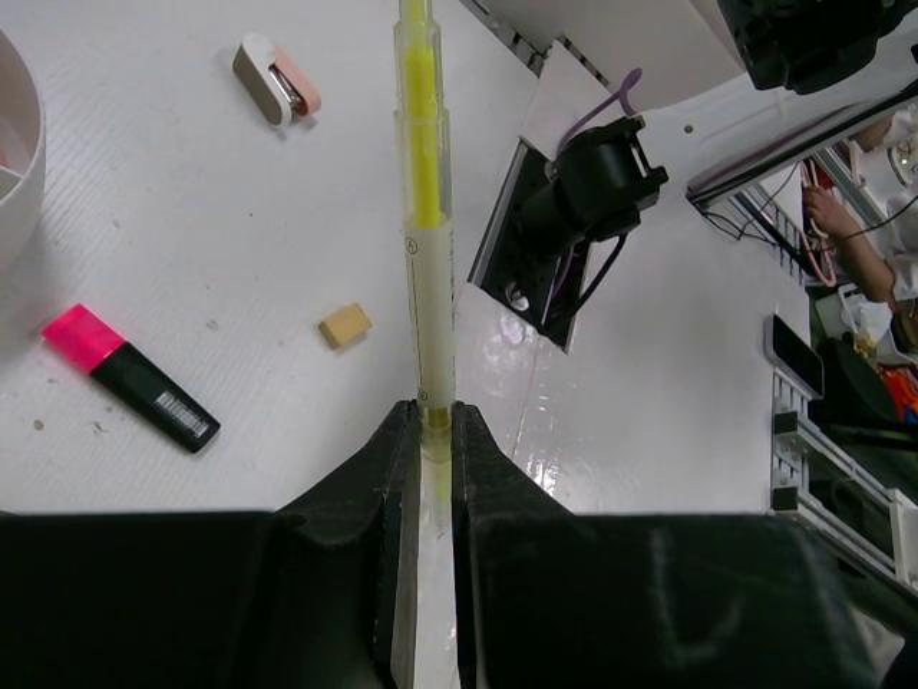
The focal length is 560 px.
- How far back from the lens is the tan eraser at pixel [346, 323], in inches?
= 16.1
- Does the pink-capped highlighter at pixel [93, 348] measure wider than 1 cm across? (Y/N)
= Y
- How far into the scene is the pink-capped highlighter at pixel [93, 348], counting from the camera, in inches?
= 12.1
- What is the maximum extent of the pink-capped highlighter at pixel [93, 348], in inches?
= 4.1
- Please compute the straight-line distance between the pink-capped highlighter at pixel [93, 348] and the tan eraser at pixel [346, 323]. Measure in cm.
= 15.8
